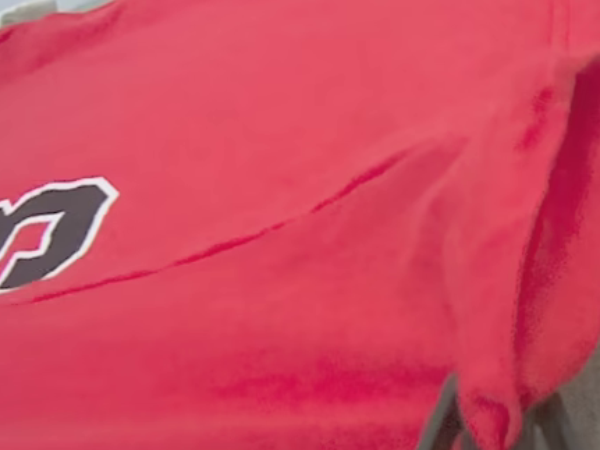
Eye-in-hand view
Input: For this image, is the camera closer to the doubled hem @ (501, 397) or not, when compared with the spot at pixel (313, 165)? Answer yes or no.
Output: yes
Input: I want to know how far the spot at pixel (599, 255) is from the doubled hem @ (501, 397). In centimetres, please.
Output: 4.5 cm
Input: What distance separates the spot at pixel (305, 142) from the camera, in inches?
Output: 8.3 in
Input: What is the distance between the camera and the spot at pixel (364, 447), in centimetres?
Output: 12.6 cm
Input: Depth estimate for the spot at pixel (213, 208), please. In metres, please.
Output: 0.205 m
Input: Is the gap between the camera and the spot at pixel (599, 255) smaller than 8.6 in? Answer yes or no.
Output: yes
